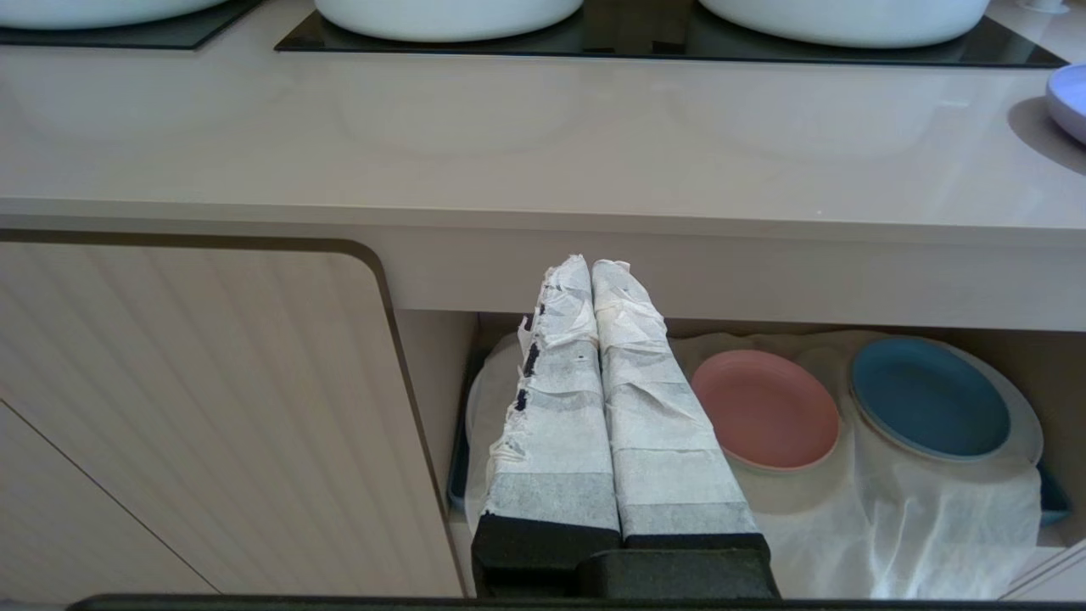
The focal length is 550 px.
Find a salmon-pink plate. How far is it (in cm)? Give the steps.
Pixel: (770, 408)
Opposite edges: (741, 351), (800, 469)
Size in pixels = √((800 − 741)² + (469 − 351)²) = 132 px
Real size ≈ 18.1 cm
Distance from the camera = focal length × real size ÷ size in pixels = 550 × 18.1 ÷ 132 = 75.4 cm
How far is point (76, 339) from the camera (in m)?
0.465
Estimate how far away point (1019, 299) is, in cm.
40.7
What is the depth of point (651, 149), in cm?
41.9
